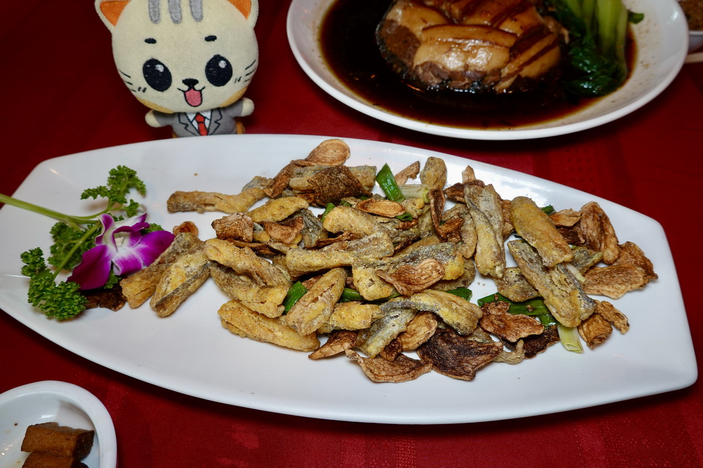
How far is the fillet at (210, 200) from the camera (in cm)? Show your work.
Endpoints: (167, 200), (264, 197)
Actual span ≈ 6.9 cm
Span in the image = sqrt((264 - 167)^2 + (200 - 197)^2) = 97 px
Focal length ≈ 470 px
Distance from the camera = focal length * actual span / span in the image = 470 * 6.9 / 97 = 33.4 cm
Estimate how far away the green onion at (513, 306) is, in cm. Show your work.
Endpoints: (477, 301), (547, 308)
Actual span ≈ 4.0 cm
Span in the image = sqrt((547 - 477)^2 + (308 - 301)^2) = 70 px
Distance from the camera = focal length * actual span / span in the image = 470 * 4.0 / 70 = 26.9 cm
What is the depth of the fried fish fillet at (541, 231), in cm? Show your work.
Endpoints: (512, 200), (566, 262)
Actual span ≈ 4.9 cm
Span in the image = sqrt((566 - 512)^2 + (262 - 200)^2) = 82 px
Distance from the camera = focal length * actual span / span in the image = 470 * 4.9 / 82 = 28.1 cm
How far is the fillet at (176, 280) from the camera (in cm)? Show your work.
Endpoints: (151, 308), (206, 256)
Actual span ≈ 4.8 cm
Span in the image = sqrt((206 - 151)^2 + (308 - 256)^2) = 76 px
Distance from the camera = focal length * actual span / span in the image = 470 * 4.8 / 76 = 29.7 cm
